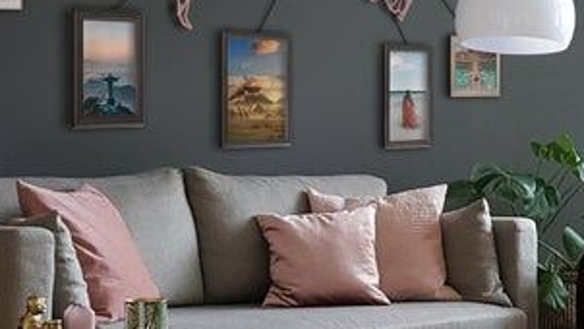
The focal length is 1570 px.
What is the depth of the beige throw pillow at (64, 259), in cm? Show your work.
Endpoints: (21, 212), (65, 310)
Actual span: about 29.6 cm
Apparent span = sqrt((65 - 21)^2 + (310 - 212)^2) = 107 px
Distance = focal length * actual span / apparent span = 1570 * 29.6 / 107 = 434.3 cm
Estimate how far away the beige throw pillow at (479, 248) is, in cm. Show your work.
Endpoints: (477, 201), (502, 306)
Actual span: about 38.4 cm
Apparent span = sqrt((502 - 477)^2 + (306 - 201)^2) = 108 px
Distance = focal length * actual span / apparent span = 1570 * 38.4 / 108 = 558.2 cm
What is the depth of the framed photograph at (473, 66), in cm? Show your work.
Endpoints: (452, 35), (452, 98)
Actual span: about 26.8 cm
Apparent span = 98 - 35 = 63 px
Distance = focal length * actual span / apparent span = 1570 * 26.8 / 63 = 667.9 cm
